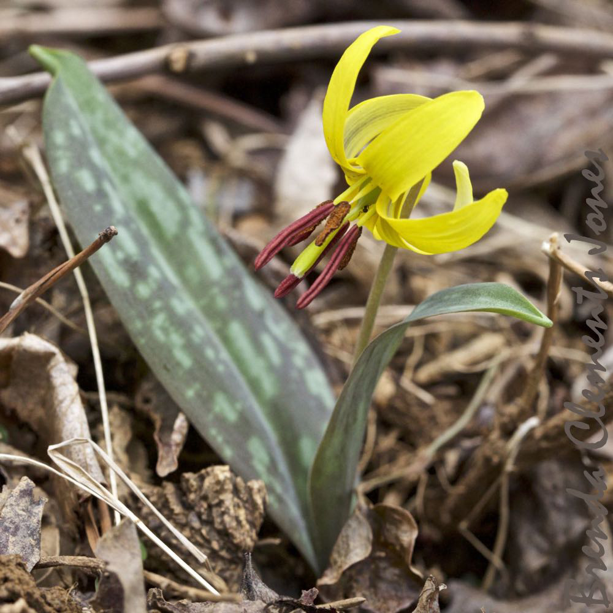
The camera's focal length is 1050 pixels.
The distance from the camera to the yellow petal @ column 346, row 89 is 20.1cm.
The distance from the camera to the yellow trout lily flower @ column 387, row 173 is 20.7cm.
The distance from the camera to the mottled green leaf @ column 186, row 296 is 26.0cm.
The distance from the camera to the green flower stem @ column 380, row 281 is 22.8cm.
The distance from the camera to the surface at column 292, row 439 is 26.3cm.
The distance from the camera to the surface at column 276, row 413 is 26.3cm.
